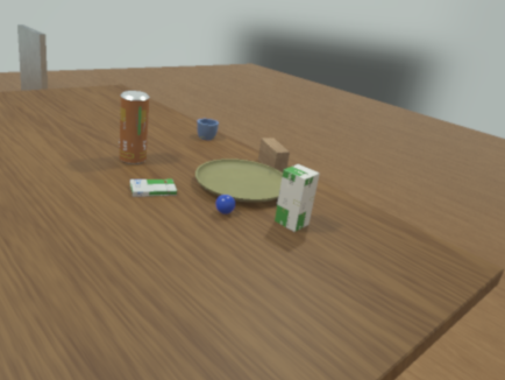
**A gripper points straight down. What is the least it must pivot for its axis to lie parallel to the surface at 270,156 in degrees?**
0°.

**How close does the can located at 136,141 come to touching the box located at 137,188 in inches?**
3 in.

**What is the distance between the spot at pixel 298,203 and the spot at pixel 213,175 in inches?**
9 in.

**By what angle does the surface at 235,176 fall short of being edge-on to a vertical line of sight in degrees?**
90°.

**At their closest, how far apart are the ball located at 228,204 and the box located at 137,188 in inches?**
3 in.

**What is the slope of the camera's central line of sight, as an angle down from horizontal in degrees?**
25°.

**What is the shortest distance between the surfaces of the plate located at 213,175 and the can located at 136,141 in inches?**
4 in.

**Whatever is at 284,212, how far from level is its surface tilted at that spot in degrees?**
90°.

